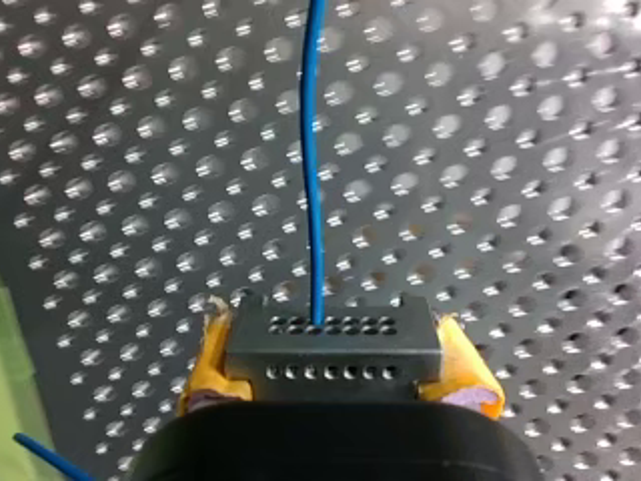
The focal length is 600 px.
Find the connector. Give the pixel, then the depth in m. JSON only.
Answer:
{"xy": [333, 339], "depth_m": 0.116}

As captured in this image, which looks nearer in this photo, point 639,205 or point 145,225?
point 639,205

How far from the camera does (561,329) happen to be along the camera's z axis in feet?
0.85

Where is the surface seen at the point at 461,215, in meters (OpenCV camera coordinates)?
(0.058, -0.010, 0.249)

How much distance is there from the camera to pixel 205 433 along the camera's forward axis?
0.258ft

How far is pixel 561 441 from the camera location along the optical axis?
27.7 centimetres

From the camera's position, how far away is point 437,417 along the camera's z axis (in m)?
0.08

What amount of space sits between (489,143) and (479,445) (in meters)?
0.18

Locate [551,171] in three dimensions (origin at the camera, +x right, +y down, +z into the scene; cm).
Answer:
(9.2, -2.7, 24.0)

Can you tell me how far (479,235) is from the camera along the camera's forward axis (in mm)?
251

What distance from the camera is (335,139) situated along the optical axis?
247mm

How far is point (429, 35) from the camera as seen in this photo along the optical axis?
0.759 ft

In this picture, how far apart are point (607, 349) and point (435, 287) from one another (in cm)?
7.8

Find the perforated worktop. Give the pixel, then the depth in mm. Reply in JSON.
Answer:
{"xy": [547, 201], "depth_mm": 244}

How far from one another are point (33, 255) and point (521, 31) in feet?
0.75

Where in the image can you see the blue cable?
(311, 159)

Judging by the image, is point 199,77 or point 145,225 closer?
point 199,77

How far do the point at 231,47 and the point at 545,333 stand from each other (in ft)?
0.58

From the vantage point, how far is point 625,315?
0.25m
